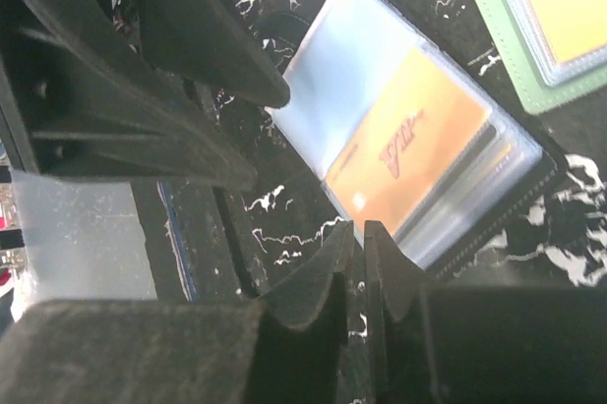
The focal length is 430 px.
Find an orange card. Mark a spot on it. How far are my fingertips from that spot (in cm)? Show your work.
Where the fingertips would meet: pixel (358, 229), depth ~ 14.9 cm
Orange card: pixel (425, 120), depth ~ 19.1 cm
Forward = object depth - fingertip depth = 19.1 - 14.9 = 4.2 cm
Right of the fingertips ~ 2.9 cm
Down from the fingertips ~ -4.3 cm
Distance = sqrt(forward**2 + right**2 + down**2) = sqrt(4.2**2 + 2.9**2 + (-4.3)**2) = 6.7 cm
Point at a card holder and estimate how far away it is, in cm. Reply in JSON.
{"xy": [425, 160], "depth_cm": 19.0}
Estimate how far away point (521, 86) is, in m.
0.175
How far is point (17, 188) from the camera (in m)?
0.651
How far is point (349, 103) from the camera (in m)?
0.225
